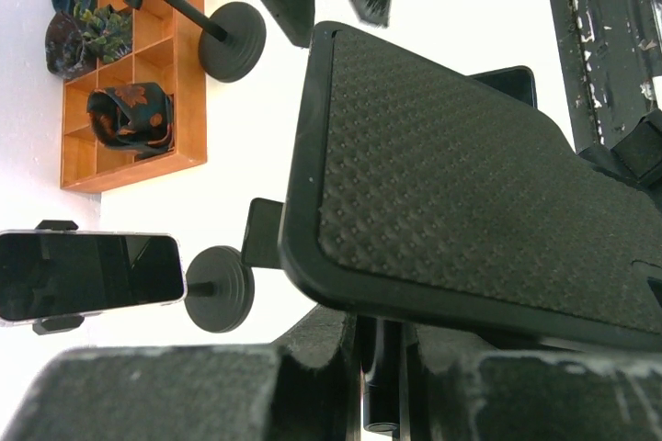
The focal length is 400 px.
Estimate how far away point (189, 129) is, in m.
0.54
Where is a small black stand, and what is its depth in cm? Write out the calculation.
Pixel: (220, 280)
Opposite edges: (218, 332), (221, 246)
Size in pixels = √((221 - 218)² + (332 - 246)²) = 86 px
Actual size ≈ 10.8 cm
Depth = focal length · actual size / size in pixels = 400 · 10.8 / 86 = 50.2 cm
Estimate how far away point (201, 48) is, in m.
0.56
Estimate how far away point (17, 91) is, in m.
0.58
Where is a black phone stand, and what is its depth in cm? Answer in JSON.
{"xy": [55, 325], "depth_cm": 31.2}
